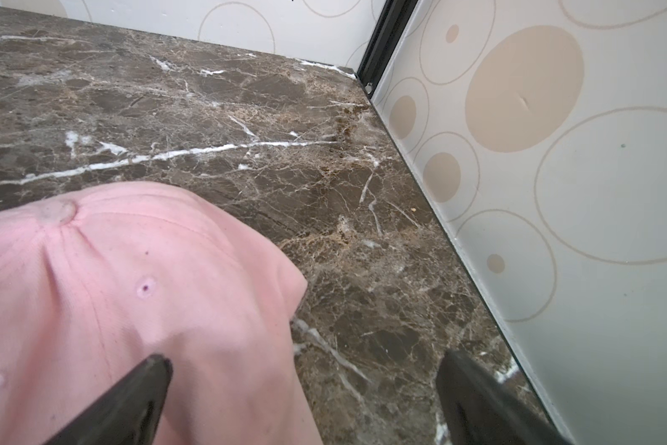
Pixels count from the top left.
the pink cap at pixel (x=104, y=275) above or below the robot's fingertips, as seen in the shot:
above
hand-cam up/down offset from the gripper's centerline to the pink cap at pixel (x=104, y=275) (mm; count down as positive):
-12
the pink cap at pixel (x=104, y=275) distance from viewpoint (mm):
117
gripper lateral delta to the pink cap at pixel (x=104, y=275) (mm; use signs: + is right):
-85
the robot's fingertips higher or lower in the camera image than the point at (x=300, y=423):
higher
